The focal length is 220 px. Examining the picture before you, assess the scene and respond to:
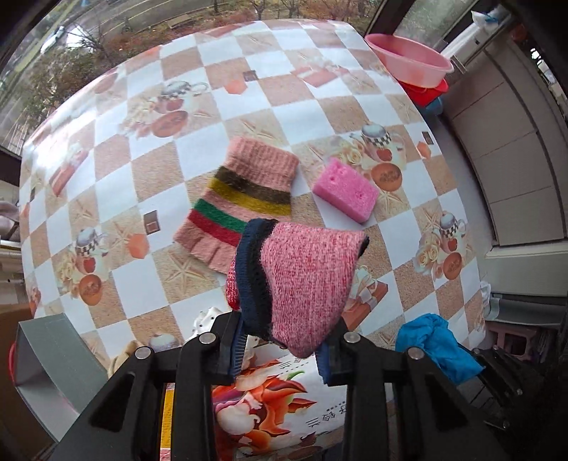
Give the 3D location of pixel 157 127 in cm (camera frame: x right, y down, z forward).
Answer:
(-16.1, -15.3, 23.0)

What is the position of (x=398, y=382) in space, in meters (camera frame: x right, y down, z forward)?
(0.046, 0.053, 0.061)

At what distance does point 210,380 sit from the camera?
6.4 cm

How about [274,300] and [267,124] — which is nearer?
[274,300]

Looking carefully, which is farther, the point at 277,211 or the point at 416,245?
the point at 416,245

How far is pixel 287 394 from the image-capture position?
6.32 inches

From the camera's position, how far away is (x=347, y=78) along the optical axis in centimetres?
26.6

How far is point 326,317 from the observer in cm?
7.4

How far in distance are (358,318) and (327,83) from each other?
334mm

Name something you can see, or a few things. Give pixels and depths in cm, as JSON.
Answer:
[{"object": "counter", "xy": [248, 117], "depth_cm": 24.3}]

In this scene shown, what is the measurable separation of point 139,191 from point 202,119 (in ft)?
0.39

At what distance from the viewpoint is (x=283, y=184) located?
227mm

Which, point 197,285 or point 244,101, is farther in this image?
point 244,101

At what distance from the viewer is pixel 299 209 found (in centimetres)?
24.1

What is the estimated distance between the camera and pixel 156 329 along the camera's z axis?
0.21 m

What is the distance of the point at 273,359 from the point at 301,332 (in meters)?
0.18

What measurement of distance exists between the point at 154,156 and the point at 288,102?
7.40 inches

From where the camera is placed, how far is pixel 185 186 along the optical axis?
0.23m
